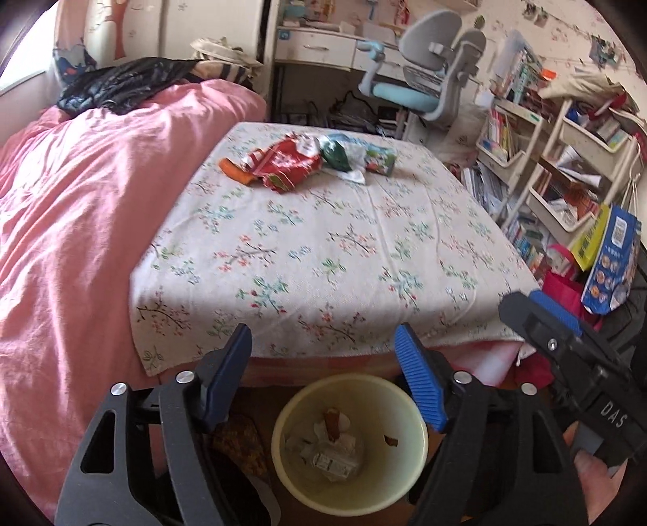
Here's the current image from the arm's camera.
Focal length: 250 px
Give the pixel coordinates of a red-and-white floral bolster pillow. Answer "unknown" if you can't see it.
unknown

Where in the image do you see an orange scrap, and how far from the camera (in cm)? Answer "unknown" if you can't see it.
[235, 170], 31.3 cm

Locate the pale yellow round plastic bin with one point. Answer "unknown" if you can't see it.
[350, 445]

